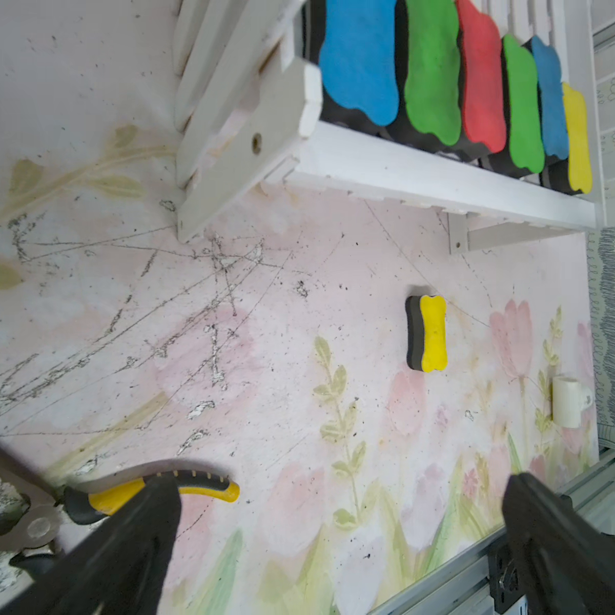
The forward distance from the fingertips along the gripper's pointing direction to the blue-topped eraser @ (545, 54) is 20.2 cm.
To reach the blue-topped eraser @ (545, 54), the hand has to go right.
